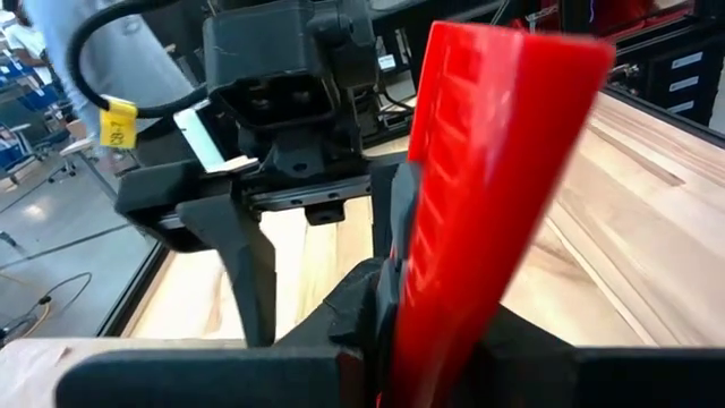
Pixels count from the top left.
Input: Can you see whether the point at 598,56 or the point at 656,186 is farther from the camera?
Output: point at 656,186
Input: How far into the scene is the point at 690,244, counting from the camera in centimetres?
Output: 28.7
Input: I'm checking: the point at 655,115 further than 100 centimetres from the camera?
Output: No
